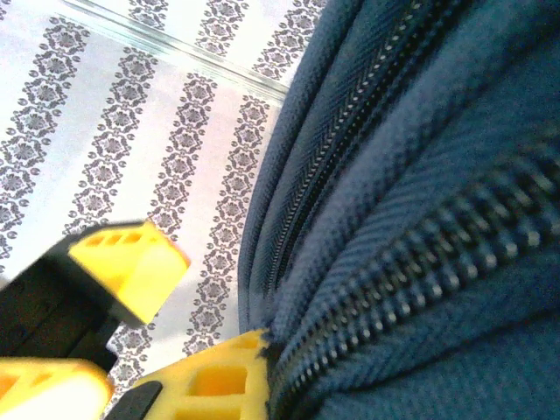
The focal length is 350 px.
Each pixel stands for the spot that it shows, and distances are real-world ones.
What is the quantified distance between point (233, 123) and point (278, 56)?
0.582 ft

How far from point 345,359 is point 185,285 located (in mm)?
688

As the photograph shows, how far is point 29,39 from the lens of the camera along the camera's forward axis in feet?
2.106

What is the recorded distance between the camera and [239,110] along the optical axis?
80.4cm

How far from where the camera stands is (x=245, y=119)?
0.807 meters

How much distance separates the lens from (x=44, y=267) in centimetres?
17.4

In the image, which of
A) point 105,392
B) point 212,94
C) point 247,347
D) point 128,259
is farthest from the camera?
point 212,94

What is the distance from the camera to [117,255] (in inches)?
6.55

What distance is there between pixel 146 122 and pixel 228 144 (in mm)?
179

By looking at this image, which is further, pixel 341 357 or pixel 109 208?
pixel 109 208

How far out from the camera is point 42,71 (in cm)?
64.5

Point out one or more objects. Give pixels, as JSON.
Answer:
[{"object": "backpack", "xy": [420, 175]}]

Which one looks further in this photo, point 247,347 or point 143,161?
point 143,161

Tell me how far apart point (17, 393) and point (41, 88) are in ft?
2.352

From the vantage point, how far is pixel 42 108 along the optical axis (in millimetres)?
638

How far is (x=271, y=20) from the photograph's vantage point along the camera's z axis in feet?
2.085

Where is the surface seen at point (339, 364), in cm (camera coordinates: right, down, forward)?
(1.1, 2.7, 6.1)

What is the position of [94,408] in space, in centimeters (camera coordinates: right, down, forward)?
(-5.8, 6.1, 10.7)
